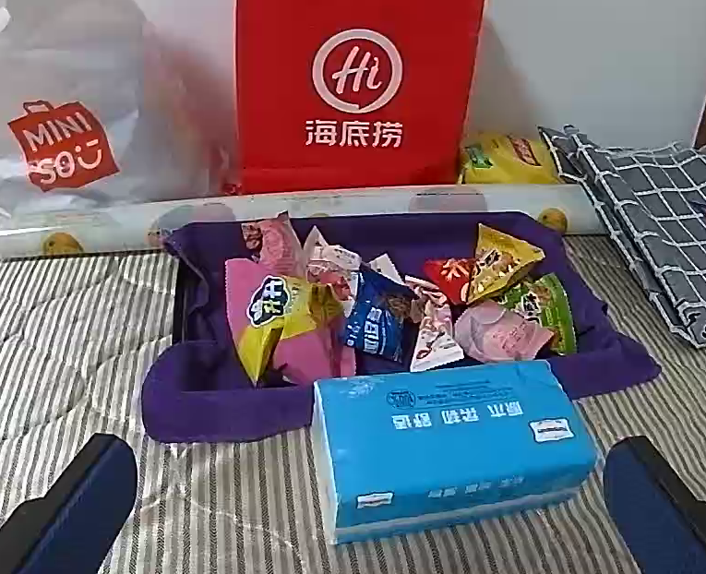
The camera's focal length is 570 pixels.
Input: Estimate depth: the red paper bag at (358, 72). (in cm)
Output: 50.6 cm
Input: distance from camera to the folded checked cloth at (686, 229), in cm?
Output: 56.0 cm
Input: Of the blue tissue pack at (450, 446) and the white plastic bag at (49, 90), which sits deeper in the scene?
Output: The white plastic bag
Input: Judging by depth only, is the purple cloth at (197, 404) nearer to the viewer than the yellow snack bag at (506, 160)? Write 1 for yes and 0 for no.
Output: 1
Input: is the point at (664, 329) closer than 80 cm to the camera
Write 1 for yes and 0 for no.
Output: 1
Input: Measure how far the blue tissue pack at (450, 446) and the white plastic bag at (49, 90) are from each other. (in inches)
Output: 16.5 in
